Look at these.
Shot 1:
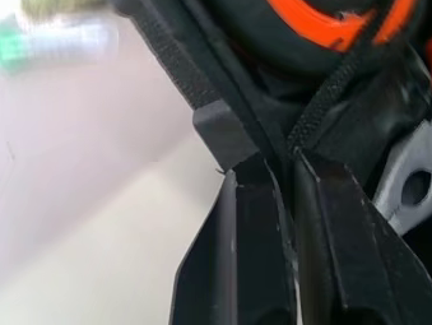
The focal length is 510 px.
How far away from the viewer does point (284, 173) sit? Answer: 9.7 cm.
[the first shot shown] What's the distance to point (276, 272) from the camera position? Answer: 6.4 cm.
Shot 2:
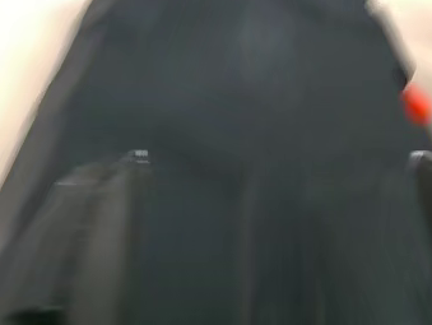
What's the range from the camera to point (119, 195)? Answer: 8.5 cm.
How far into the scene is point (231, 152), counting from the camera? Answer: 15.3 cm.
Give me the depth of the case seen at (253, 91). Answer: 17.8 cm.
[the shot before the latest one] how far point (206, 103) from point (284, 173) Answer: 2.1 cm.
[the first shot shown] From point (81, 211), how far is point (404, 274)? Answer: 16.5 cm.
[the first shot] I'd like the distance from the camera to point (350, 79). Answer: 10.4 cm.
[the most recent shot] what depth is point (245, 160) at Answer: 15.2 cm.
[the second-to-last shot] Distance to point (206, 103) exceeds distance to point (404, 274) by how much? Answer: 3.6 cm.
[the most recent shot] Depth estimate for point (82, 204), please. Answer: 7.5 cm.
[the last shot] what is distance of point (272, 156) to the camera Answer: 15.7 cm.
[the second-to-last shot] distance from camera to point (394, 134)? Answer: 11.5 cm.
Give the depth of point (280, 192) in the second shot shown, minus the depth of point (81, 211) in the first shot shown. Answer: -6.3 cm.
